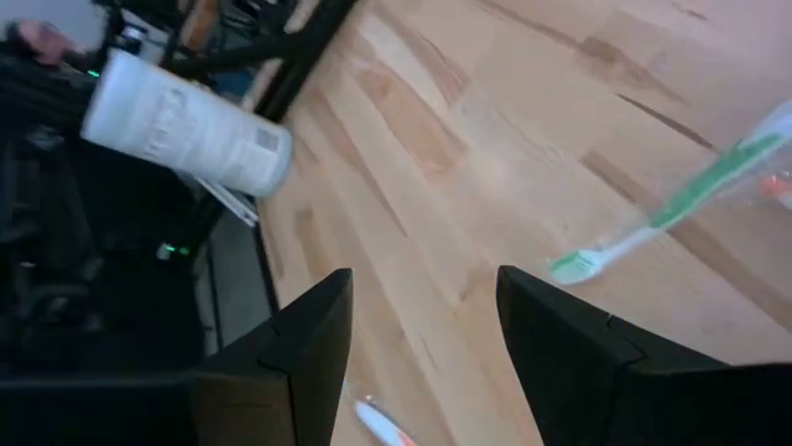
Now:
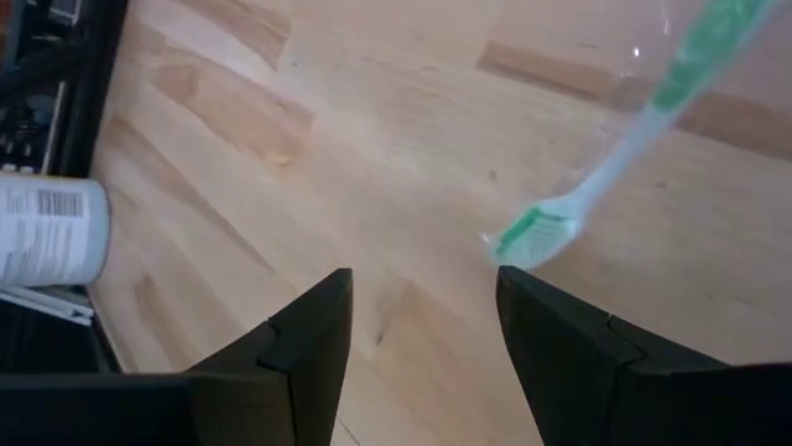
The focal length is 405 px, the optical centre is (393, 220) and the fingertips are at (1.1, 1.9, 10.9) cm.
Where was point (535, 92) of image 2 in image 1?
[605, 188]
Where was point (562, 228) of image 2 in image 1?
[589, 268]
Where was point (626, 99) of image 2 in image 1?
[651, 210]
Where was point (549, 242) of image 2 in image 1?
[579, 273]
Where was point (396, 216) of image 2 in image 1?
[498, 229]
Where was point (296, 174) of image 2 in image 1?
[442, 180]
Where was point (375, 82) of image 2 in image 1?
[514, 144]
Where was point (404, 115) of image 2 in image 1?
[524, 171]
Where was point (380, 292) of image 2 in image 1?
[473, 270]
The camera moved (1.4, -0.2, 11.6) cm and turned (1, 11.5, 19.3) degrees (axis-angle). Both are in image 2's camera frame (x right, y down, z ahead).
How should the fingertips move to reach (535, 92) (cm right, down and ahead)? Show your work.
In image 1: (605, 188)
Lens distortion: small
Without the rotation = (605, 188) rotated by (-1, -11.5, -19.3) degrees = (492, 147)
Shift in y = 147 − 92 = 55 px
Pixels from centre = 147 − 220 = -73 px
Depth = (focal length × move down − pixels from centre × move ahead) ÷ shift = (405 × (-0.2) − (-73) × 11.6) ÷ 55 = (-81 − (-846.8)) ÷ 55 = 765.8 ÷ 55 = 13.9 cm
Right of the camera = (x − centre x) × depth ÷ focal length = (535 − 393) × 13.9 ÷ 405 = 4.9 cm
Down from the camera = (y − centre y) × depth ÷ focal length = (92 − 220) × 13.9 ÷ 405 = -4.4 cm
From the fingertips = (right, down, depth) − fingertips = (4.9, -4.4, 13.9) − (1.1, 1.9, 10.9) = (3.8, -6.3, 3.0) cm
Between the fingers? no
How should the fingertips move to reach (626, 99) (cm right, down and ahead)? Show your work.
In image 1: (651, 210)
Lens distortion: small
Without the rotation = (651, 210) rotated by (-1, -11.5, -19.3) degrees = (535, 154)
Shift in x = 535 − 626 = -91 px
Pixels from centre = 535 − 393 = 142 px
Depth = (focal length × move right − pixels from centre × move ahead) ÷ shift = (405 × 1.4 − 142 × 11.6) ÷ (-91) = (567 − 1647.2) ÷ (-91) = -1080.2 ÷ (-91) = 11.9 cm
Right of the camera = (x − centre x) × depth ÷ focal length = (626 − 393) × 11.9 ÷ 405 = 6.8 cm
Down from the camera = (y − centre y) × depth ÷ focal length = (99 − 220) × 11.9 ÷ 405 = -3.6 cm
From the fingertips = (right, down, depth) − fingertips = (6.8, -3.6, 11.9) − (1.1, 1.9, 10.9) = (5.7, -5.5, 1.0) cm
Between the fingers? no
